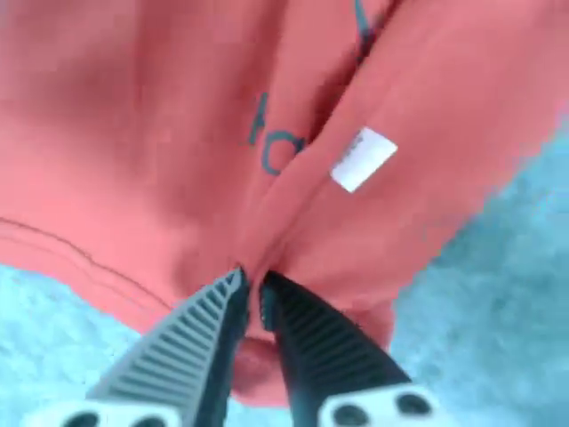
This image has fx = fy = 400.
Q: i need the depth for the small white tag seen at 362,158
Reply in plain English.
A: Estimated at 14.4 cm.
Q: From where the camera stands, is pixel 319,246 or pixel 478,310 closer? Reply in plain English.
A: Pixel 319,246 is in front.
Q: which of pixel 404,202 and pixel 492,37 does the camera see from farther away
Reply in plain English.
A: I'd go with pixel 404,202.
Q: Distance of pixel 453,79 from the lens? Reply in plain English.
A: About 13.5 cm from the camera.
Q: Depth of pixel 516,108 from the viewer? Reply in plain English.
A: About 13.7 cm from the camera.
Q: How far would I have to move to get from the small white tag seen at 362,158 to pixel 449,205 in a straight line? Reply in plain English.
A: I get 3.8 cm.
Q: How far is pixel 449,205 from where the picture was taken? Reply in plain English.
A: 15.0 cm from the camera.
